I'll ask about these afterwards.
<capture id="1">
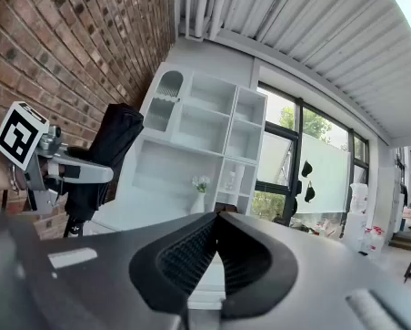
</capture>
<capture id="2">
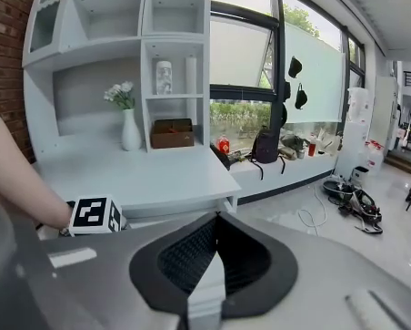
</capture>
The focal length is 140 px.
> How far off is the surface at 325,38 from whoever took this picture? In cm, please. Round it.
Estimated at 102 cm.
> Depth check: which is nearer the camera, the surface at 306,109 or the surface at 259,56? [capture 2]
The surface at 259,56 is the nearer one.
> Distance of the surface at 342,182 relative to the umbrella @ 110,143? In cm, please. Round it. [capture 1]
I get 320 cm.
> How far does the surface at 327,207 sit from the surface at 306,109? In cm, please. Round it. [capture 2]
Around 122 cm.
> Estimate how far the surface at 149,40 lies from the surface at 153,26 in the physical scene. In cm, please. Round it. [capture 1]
Just about 12 cm.
